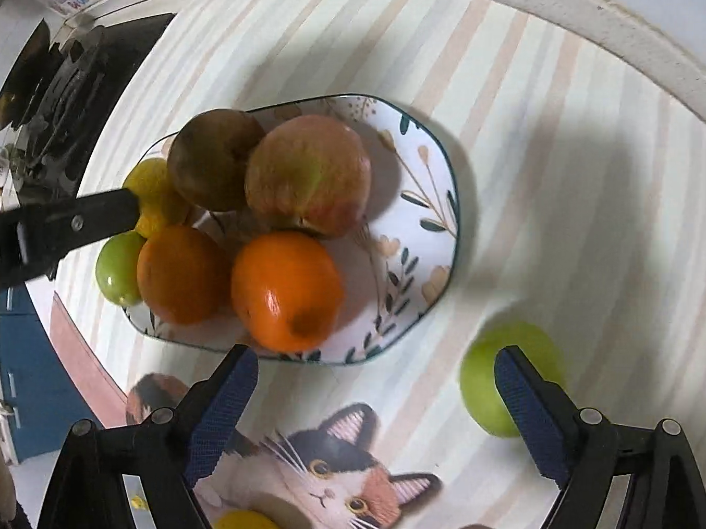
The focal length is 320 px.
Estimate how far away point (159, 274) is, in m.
0.160
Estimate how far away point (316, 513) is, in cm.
18.8
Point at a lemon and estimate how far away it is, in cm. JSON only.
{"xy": [163, 208], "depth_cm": 17.9}
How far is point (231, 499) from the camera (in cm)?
20.2
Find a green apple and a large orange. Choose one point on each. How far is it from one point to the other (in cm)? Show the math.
Green apple: pixel (482, 401), depth ~ 13.9 cm
Large orange: pixel (285, 279), depth ~ 14.0 cm
Offset across the image ~ 10.9 cm
Depth offset = 14.0 - 13.9 = 0.1 cm
Distance = sqrt(offset across the image**2 + depth offset**2) = sqrt(10.9**2 + 0.1**2) = 10.9 cm
